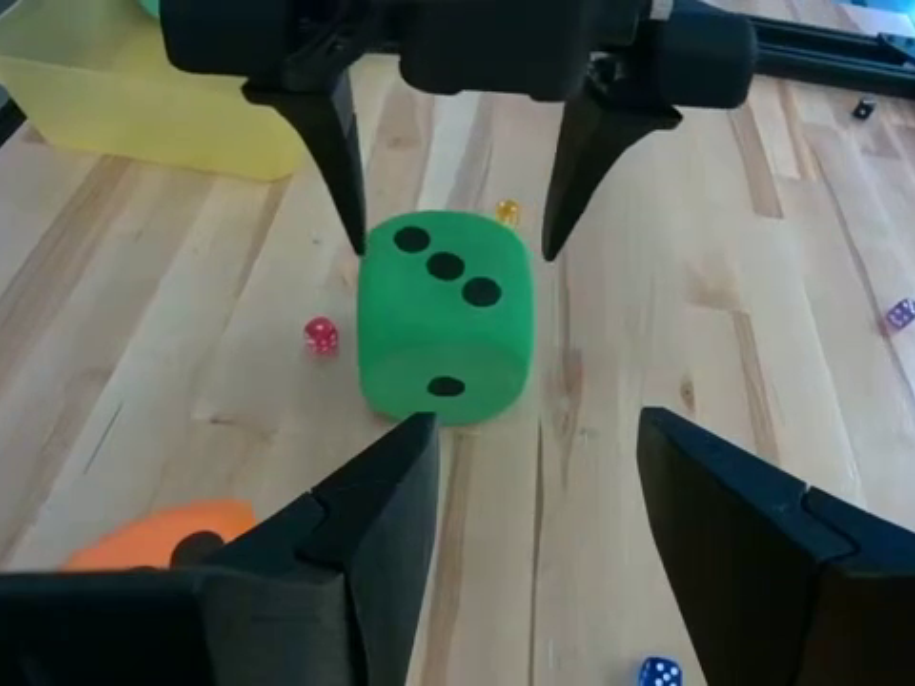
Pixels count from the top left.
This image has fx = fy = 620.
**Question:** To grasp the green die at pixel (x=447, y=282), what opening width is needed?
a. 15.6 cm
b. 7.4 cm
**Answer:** b.

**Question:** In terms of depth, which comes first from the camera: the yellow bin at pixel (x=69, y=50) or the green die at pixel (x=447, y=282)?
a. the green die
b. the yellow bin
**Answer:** a.

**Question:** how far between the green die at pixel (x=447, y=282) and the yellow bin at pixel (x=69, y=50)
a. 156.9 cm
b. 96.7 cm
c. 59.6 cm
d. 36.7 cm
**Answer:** d.

